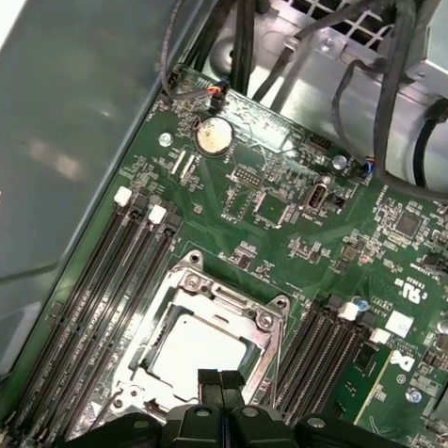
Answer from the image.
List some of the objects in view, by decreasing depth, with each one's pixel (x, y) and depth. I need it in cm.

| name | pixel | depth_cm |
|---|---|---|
| black cable | [285, 56] | 22.8 |
| black memory slot | [138, 249] | 20.9 |
| black memory slot | [310, 398] | 20.9 |
| black memory slot | [98, 287] | 20.9 |
| metal CPU socket | [194, 321] | 20.5 |

